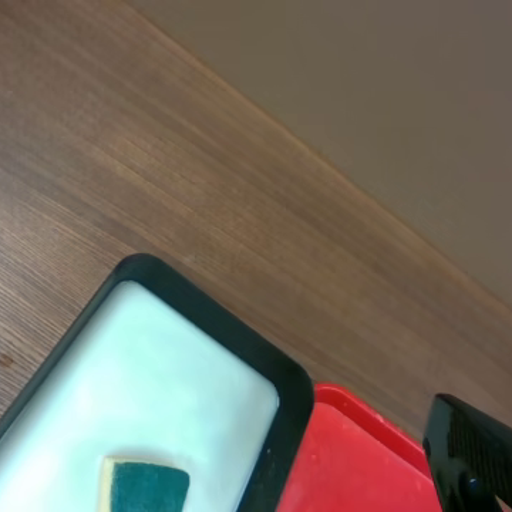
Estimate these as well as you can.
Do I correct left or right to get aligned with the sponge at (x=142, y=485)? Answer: left
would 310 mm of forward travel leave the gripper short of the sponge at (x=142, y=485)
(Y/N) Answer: N
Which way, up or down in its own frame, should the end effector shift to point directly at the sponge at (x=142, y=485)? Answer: down
